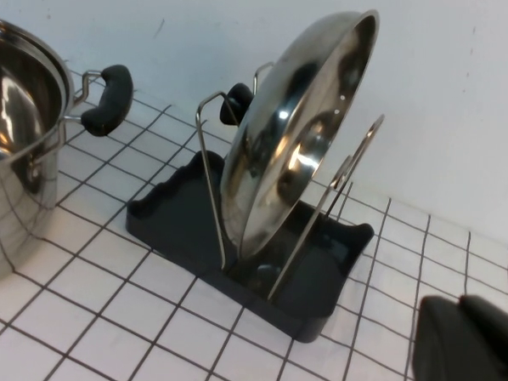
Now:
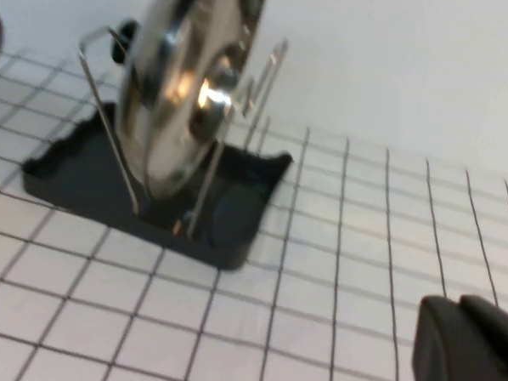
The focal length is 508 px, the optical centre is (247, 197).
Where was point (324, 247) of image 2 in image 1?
[397, 330]
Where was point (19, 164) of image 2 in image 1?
[124, 203]
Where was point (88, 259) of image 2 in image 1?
[176, 307]
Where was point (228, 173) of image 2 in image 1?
[309, 237]
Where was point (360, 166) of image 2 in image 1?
[440, 247]
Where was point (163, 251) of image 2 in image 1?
[242, 310]
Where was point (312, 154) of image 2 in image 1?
[392, 227]
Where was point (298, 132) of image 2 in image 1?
[380, 202]
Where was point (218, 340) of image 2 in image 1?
out of view
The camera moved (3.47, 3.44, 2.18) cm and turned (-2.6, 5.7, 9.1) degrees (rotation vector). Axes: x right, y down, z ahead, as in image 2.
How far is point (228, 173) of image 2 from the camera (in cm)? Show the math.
Same point in image 1: (309, 237)
Lens distortion: small
With the camera's turn undone = (309, 237) rotated by (2.6, -5.7, -9.1) degrees = (262, 208)
Shift in y = 208 - 173 = 35 px
Pixels from centre = 208 - 197 = 11 px
Depth = (focal length * move down - pixels from centre * move ahead) / shift = (508 * 3.44 - 11 * 2.18) / 35 = (1747.52 - 23.98) / 35 = 1723.54 / 35 = 49.2 cm
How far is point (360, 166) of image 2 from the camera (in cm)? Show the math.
Same point in image 1: (440, 247)
Lens distortion: small
With the camera's turn undone = (440, 247) rotated by (2.6, -5.7, -9.1) degrees = (387, 197)
Shift in y = 197 - 166 = 31 px
Pixels from centre = 197 - 197 = 0 px
Depth = (focal length * move down - pixels from centre * move ahead) / shift = (508 * 3.44 - 0 * 2.18) / 31 = (1747.52 - 0) / 31 = 1747.52 / 31 = 56.4 cm
